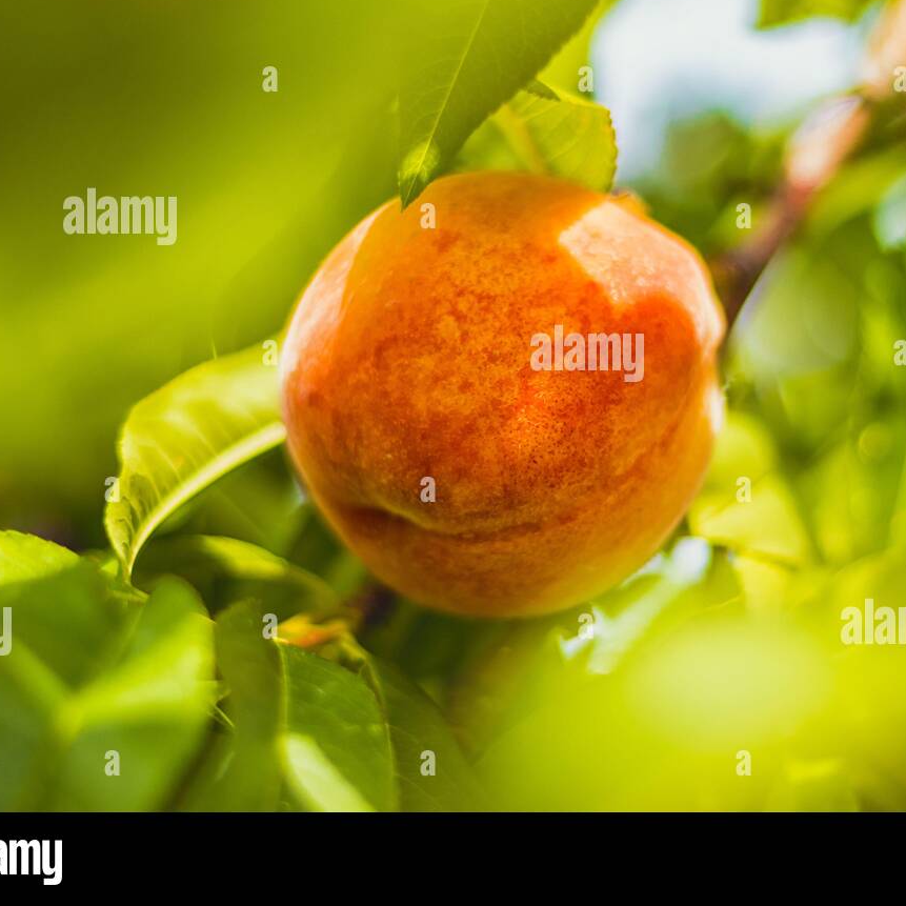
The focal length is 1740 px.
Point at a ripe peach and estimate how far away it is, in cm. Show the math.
Pixel: (496, 399)
Edges: (368, 567), (640, 214)
Apparent span = √((640 − 368)² + (567 − 214)²) = 446 px
Real span ≈ 6.3 cm
Depth = focal length × real span ÷ apparent span = 1740 × 6.3 ÷ 446 = 24.6 cm
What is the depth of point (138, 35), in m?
0.224
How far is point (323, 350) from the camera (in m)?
0.246
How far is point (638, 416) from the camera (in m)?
0.248
